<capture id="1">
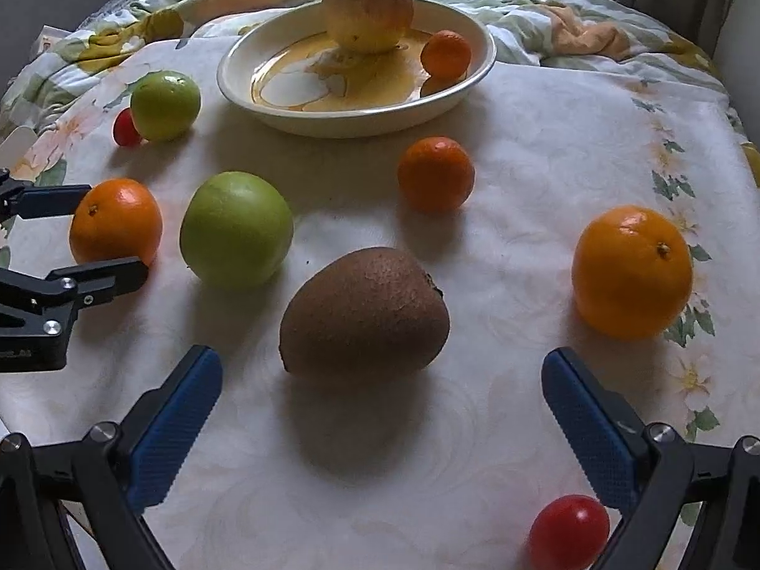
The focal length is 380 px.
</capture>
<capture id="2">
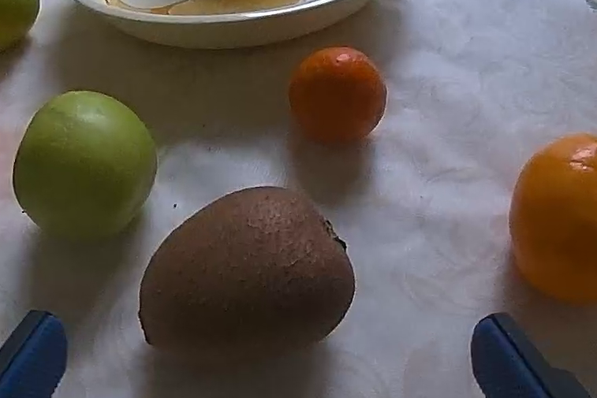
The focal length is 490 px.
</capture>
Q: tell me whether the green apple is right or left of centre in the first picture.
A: left
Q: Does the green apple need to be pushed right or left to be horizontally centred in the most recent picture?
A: right
